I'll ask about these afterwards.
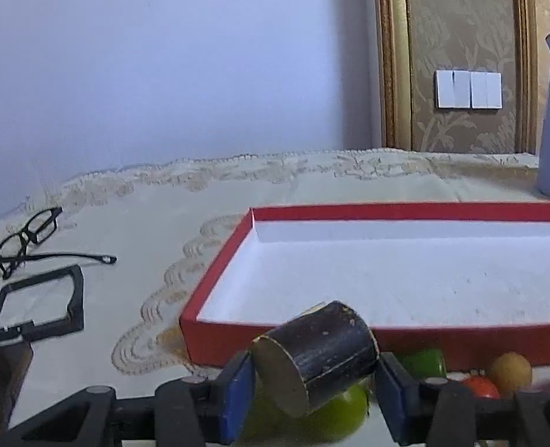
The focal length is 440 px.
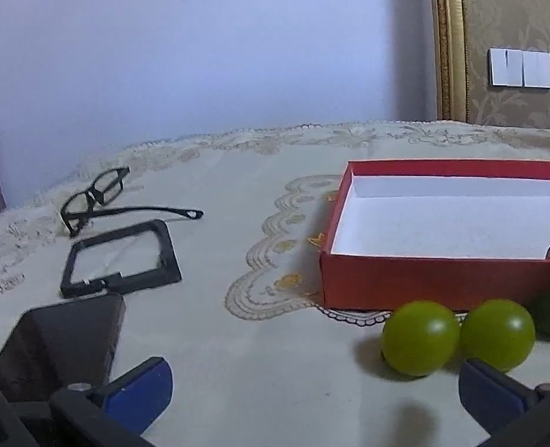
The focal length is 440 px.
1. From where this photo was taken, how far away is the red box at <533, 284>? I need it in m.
0.196 metres
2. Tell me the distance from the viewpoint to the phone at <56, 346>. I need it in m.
0.217 metres
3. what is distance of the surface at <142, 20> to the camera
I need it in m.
0.957 metres
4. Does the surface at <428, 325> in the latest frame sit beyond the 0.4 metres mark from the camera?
no
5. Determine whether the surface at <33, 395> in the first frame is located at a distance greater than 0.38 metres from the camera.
no
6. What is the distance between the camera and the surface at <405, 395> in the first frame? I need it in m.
0.100 metres
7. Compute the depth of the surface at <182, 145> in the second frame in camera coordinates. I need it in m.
0.747 metres
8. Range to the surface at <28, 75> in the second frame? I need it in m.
1.003 metres
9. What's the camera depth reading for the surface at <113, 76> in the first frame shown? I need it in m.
0.989 metres
